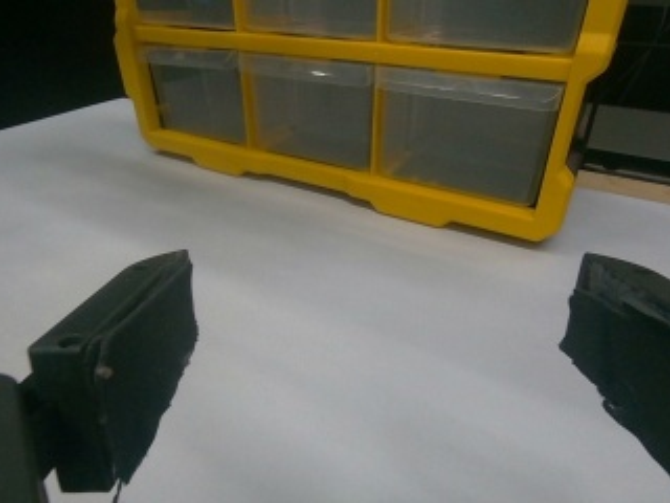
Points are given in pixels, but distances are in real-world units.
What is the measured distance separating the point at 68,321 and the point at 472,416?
0.171m

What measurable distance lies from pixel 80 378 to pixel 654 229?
376 mm

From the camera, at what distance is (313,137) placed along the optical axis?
1.201ft

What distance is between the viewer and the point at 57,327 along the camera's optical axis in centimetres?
6.9

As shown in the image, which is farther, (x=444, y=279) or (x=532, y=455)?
(x=444, y=279)

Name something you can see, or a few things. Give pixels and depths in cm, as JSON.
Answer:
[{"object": "cabinet", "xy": [363, 177], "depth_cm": 35.1}]

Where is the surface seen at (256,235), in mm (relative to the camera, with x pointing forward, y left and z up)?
(326, 56, 11)

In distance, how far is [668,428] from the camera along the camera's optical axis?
6.6 centimetres

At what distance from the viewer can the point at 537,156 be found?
282 millimetres

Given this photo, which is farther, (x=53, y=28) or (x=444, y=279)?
(x=53, y=28)

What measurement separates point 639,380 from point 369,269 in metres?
0.221

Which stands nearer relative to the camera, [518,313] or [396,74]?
[518,313]

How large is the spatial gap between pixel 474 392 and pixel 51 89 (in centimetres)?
64.9

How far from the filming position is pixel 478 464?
0.177m

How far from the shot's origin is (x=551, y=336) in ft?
0.773

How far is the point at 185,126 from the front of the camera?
43.8cm

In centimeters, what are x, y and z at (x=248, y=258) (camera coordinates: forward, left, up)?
(30.1, 5.8, -0.5)

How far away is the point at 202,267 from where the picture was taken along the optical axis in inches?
11.51
